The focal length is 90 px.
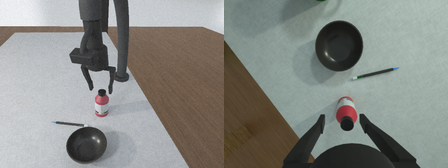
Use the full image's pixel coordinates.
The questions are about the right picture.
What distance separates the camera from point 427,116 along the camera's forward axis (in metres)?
0.30

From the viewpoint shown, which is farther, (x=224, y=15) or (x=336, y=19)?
(x=224, y=15)

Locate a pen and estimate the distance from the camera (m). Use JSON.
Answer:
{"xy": [374, 73], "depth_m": 0.277}

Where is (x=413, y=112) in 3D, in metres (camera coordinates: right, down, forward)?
(0.251, 0.091, 0.303)

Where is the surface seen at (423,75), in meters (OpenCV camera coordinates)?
(0.258, -0.024, 0.276)

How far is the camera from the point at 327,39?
0.26 metres

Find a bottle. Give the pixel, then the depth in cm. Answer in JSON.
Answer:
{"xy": [346, 113], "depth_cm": 22.2}

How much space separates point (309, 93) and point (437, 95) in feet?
1.30

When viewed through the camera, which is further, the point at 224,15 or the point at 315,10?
the point at 224,15

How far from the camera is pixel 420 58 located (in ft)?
0.88

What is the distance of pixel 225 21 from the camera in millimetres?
286

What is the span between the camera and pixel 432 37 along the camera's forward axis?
0.832 ft

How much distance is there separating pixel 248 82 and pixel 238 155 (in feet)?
4.13

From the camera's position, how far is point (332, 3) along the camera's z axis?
254 mm

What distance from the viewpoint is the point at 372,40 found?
0.27 m

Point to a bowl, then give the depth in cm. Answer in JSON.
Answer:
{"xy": [339, 45], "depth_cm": 27.2}

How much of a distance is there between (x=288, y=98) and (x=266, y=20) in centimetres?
24.6

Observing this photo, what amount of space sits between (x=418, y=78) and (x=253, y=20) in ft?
1.71

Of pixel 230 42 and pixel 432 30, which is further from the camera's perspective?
pixel 230 42

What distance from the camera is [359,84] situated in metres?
0.30
